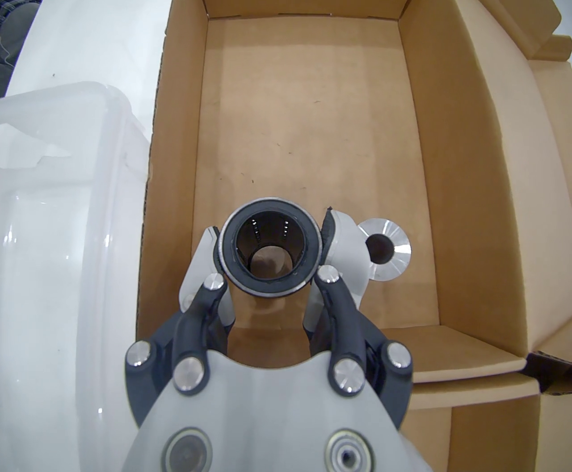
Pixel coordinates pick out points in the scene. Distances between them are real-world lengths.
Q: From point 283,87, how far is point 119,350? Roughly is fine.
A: It comes to 23 centimeters.
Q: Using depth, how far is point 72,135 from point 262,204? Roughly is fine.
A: It comes to 12 centimeters.
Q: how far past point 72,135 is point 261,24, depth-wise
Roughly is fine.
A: About 9 centimeters further away.
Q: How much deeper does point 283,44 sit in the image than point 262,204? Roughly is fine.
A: By about 9 centimeters.
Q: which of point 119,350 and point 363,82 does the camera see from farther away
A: Point 363,82 is farther.
